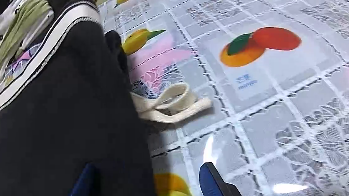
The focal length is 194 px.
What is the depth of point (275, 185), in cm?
8.7
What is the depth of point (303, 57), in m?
0.118
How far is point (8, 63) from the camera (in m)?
0.616
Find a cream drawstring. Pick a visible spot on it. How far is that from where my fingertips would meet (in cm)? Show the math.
Where the fingertips would meet: pixel (148, 169), depth ~ 12.9 cm
Cream drawstring: pixel (171, 103), depth ~ 14.8 cm
Forward = object depth - fingertip depth = 14.8 - 12.9 = 1.9 cm
Right of the fingertips ~ 1.8 cm
Down from the fingertips ~ -4.6 cm
Total distance = sqrt(forward**2 + right**2 + down**2) = sqrt(1.9**2 + 1.8**2 + (-4.6)**2) = 5.3 cm
